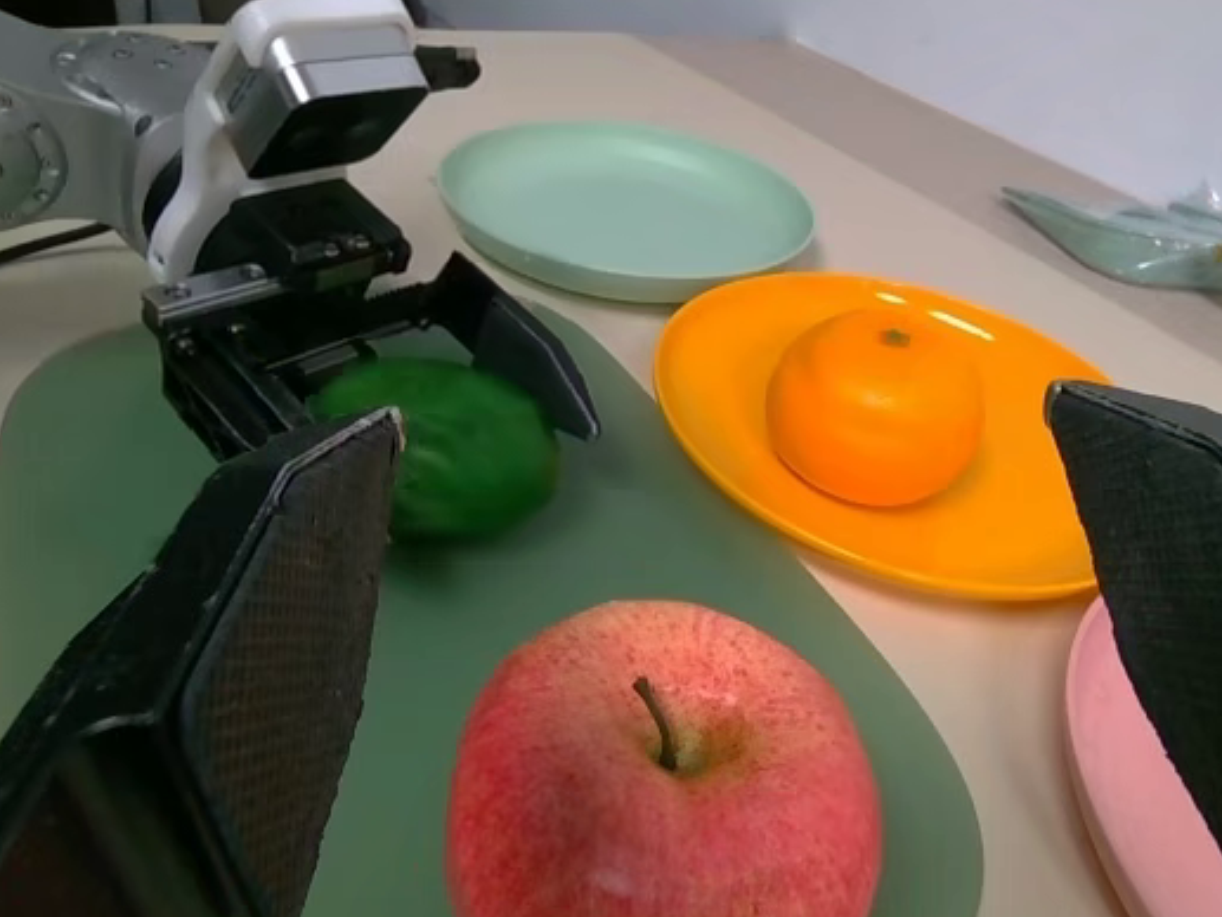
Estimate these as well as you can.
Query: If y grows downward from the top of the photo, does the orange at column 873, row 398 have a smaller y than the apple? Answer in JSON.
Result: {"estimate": "yes"}
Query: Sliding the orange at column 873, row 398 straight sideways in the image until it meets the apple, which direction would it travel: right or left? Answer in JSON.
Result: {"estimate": "left"}
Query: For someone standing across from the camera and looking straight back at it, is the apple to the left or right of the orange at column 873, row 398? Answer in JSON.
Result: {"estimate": "right"}
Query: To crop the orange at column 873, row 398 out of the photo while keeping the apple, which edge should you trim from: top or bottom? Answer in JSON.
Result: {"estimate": "top"}
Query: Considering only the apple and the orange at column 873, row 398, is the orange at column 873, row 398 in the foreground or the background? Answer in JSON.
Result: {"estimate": "the background"}
